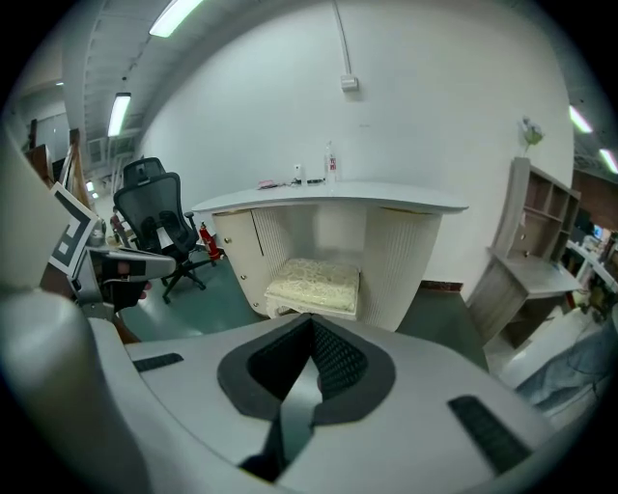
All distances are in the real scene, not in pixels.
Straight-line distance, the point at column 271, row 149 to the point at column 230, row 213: 59.0 cm.
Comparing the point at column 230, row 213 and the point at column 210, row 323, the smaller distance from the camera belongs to the point at column 230, row 213.
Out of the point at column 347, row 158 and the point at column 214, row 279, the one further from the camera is the point at column 214, row 279.
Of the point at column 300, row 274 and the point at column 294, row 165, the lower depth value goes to the point at column 300, row 274.
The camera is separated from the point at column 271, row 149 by 83.4 cm.
